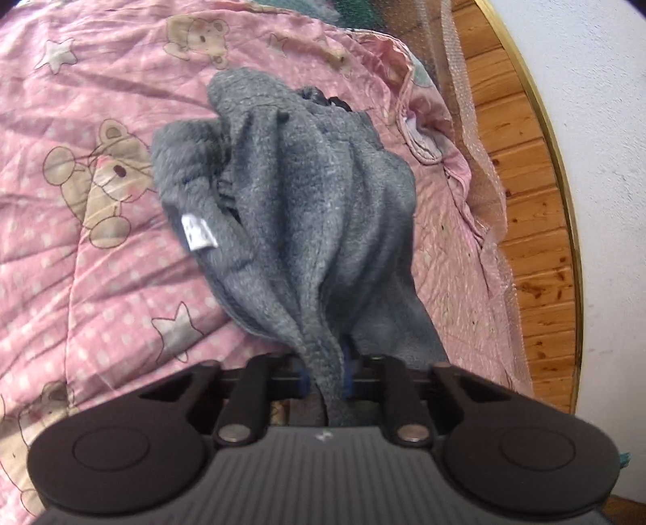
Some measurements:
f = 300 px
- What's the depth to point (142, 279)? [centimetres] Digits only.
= 11.7
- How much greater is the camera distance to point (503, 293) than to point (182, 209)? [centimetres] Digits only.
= 44.4
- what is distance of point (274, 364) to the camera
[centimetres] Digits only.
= 10.1
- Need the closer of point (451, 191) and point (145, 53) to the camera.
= point (145, 53)
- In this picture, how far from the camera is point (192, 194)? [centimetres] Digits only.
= 11.5
